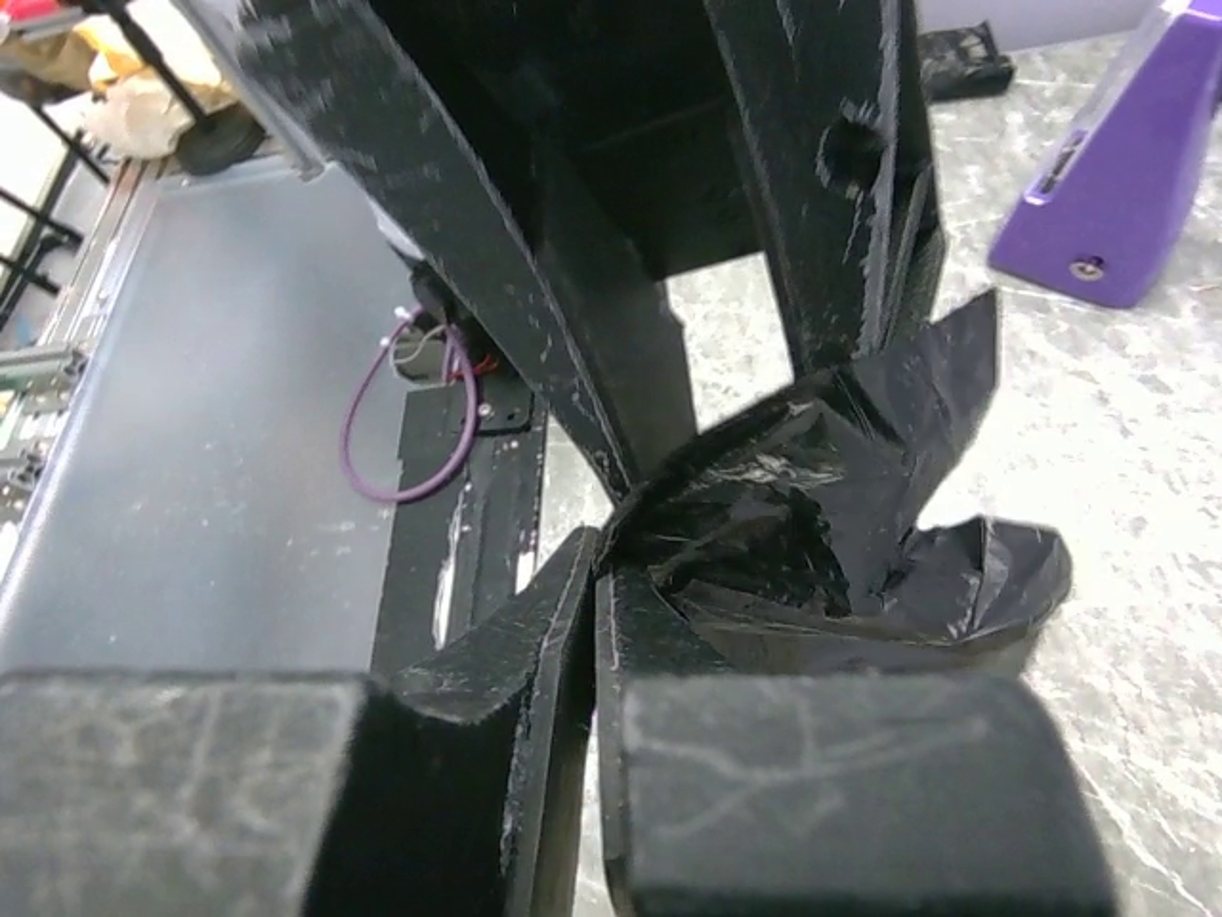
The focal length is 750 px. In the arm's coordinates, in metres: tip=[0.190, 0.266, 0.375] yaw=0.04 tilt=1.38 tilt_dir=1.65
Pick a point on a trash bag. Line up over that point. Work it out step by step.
Trash bag: pixel (774, 530)
Spot straight below the gripper: (740, 763)
Error right in the image ~ 0.034 m
Error up in the image ~ -0.004 m
Image right, in the arm's axes = (cos(yaw), sin(yaw)) = (cos(0.04), sin(0.04)) = (0.999, 0.040)
Image up, in the arm's axes = (-sin(yaw), cos(yaw)) = (-0.040, 0.999)
Move = error right * image right + error up * image up = 0.034 * (0.999, 0.040) + (-0.004) * (-0.040, 0.999) = (0.034, -0.003) m
Target = tip + move = (0.190, 0.266) + (0.034, -0.003) = (0.224, 0.263) m
Distance to move = sqrt(0.034**2 + (-0.003)**2) = 0.034 m
Lined up already (within 0.02 m)? 0.034 >= 0.02, so no
